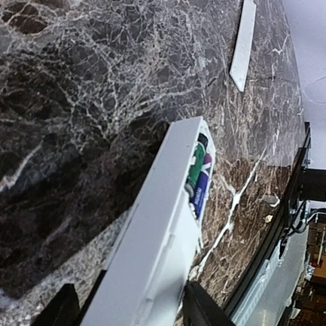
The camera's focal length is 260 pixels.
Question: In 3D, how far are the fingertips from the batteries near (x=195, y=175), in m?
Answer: 0.062

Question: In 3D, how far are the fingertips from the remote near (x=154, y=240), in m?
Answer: 0.026

